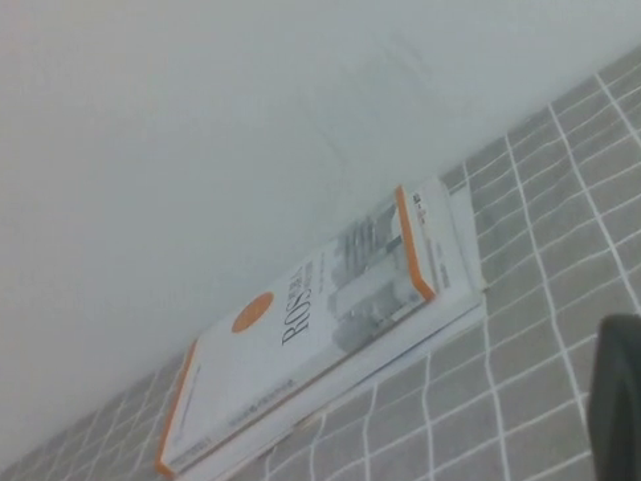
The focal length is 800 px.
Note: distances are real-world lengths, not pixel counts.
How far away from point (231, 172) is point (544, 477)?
1.639 feet

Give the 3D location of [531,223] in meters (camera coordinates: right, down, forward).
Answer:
(0.160, -0.013, 0.602)

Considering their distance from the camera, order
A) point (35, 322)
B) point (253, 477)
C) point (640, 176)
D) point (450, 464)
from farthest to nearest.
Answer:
point (35, 322) > point (253, 477) > point (640, 176) > point (450, 464)

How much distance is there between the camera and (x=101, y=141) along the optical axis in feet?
2.656

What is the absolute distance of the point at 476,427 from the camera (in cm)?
46.6

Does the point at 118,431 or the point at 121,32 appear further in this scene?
the point at 118,431

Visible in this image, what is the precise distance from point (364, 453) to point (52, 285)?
0.517 m

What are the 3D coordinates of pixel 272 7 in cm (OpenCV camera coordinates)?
(-4.3, -21.1, 72.4)

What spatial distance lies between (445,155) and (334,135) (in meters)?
0.112

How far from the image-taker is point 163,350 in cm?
94.7

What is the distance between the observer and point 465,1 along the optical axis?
0.709m

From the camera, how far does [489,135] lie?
0.774 meters

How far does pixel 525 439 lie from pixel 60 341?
669 mm

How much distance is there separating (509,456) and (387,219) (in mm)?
295

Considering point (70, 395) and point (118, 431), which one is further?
point (70, 395)

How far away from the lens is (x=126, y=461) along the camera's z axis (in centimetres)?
79.1

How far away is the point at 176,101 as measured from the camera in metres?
0.779

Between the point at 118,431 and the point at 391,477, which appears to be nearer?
the point at 391,477

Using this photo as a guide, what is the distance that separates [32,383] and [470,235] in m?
0.605

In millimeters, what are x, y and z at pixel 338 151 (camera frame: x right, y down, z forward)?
(18, -89, 794)

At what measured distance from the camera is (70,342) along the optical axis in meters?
0.954

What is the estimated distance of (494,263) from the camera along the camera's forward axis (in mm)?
595

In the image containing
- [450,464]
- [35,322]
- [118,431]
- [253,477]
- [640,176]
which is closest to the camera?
[450,464]
